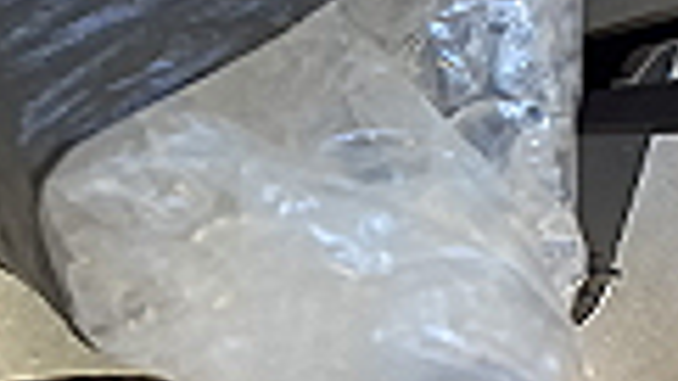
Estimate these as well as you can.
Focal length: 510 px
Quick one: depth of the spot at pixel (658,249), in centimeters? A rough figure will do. 96 centimeters
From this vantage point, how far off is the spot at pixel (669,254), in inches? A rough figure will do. 38 inches
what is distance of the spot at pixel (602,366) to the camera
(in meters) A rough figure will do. 0.93 meters
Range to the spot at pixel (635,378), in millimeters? 960 millimeters
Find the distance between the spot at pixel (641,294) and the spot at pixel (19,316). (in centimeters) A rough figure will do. 102 centimeters
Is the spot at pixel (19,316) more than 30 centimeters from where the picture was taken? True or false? True
